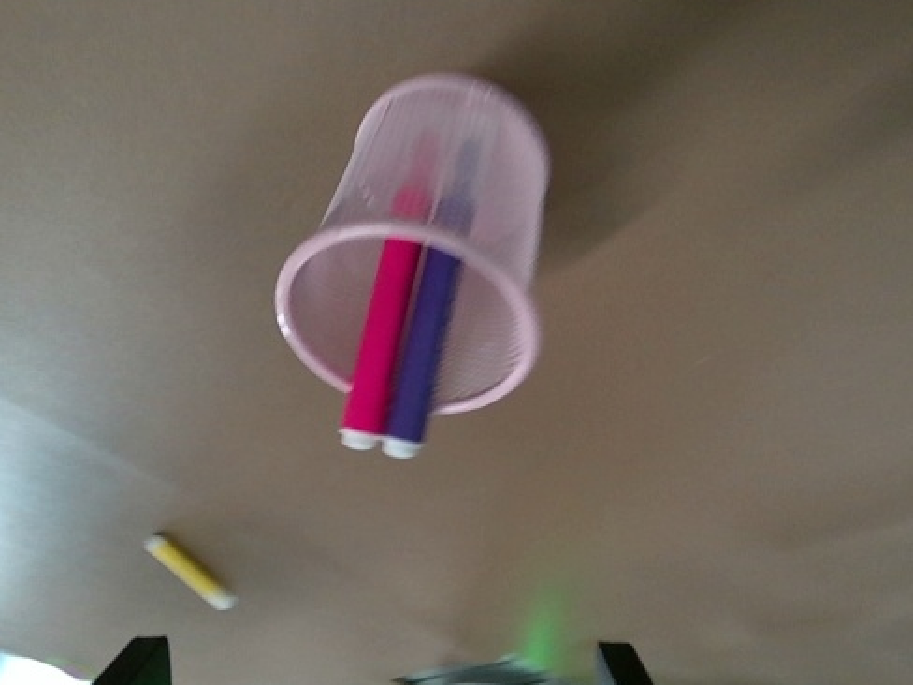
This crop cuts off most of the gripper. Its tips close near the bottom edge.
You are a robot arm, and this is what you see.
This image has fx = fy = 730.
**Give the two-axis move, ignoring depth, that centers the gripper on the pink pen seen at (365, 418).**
left 0.015 m, up 0.039 m

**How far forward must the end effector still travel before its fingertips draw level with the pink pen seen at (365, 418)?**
0.104 m

